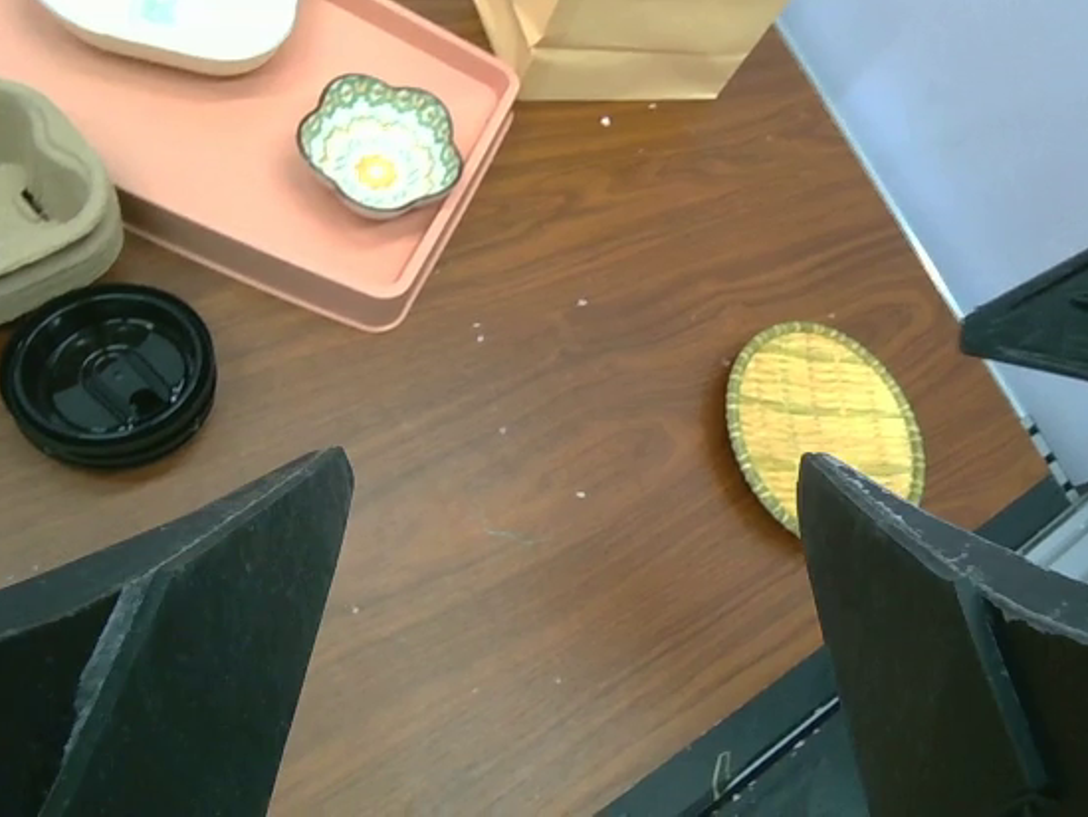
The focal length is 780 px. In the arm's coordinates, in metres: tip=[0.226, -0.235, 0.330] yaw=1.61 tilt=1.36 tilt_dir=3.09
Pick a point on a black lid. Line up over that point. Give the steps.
Black lid: at (109, 369)
Going straight down, the gripper lands at: (353, 661)
Offset right in the image: about -0.142 m
Offset up in the image: about 0.128 m
Image right, in the arm's axes = (cos(yaw), sin(yaw)) = (cos(1.61), sin(1.61)) = (-0.039, 0.999)
Image up, in the arm's axes = (-sin(yaw), cos(yaw)) = (-0.999, -0.039)
Move = offset right * image right + offset up * image up = -0.142 * (-0.039, 0.999) + 0.128 * (-0.999, -0.039) = (-0.122, -0.147) m
Target = tip + move = (0.226, -0.235) + (-0.122, -0.147) = (0.104, -0.382) m
Distance to move = sqrt((-0.122)^2 + (-0.147)^2) = 0.191 m
Lined up before the move (within 0.02 m)? 0.191 >= 0.02, so no
